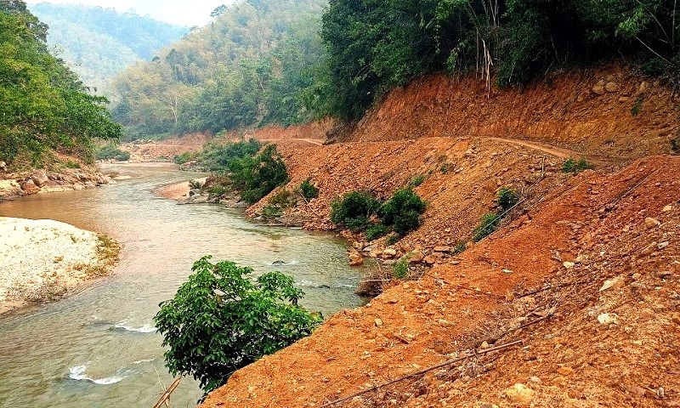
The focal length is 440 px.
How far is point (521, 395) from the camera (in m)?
3.57
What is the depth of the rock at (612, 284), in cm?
527.7
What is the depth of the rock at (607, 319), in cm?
437.5
